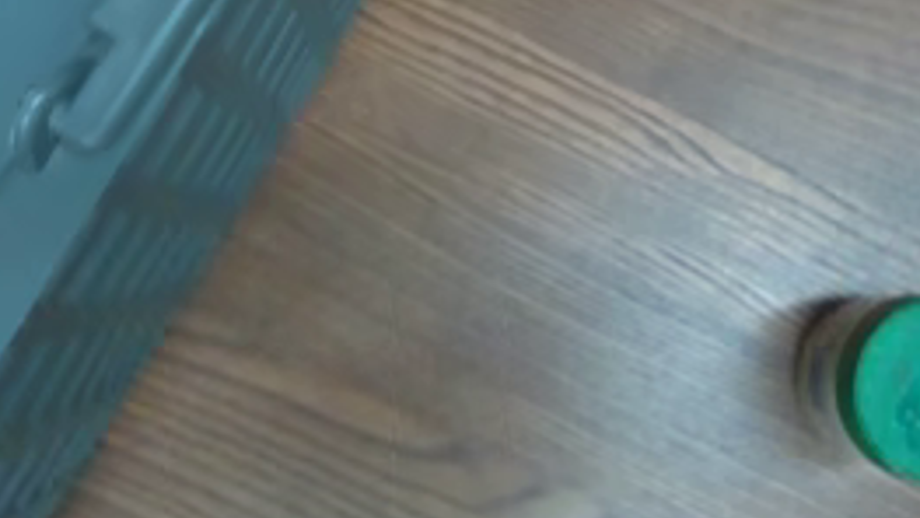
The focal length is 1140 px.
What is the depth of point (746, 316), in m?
0.48
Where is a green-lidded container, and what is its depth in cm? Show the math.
Pixel: (911, 362)
Edges: (916, 299), (916, 481)
Apparent size = 481 - 299 = 182 px
Physical size: about 6.3 cm
Distance from the camera = focal length * physical size / apparent size = 1140 * 6.3 / 182 = 39.5 cm
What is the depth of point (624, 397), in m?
0.47
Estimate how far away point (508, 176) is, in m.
0.48
